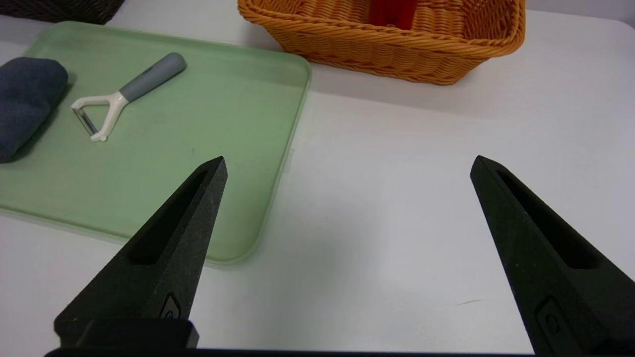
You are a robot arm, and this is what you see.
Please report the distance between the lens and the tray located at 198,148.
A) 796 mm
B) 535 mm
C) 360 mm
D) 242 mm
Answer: C)
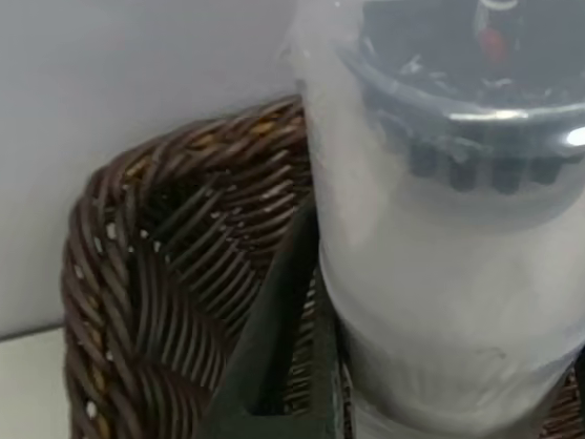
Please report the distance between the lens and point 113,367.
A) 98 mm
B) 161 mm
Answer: B)
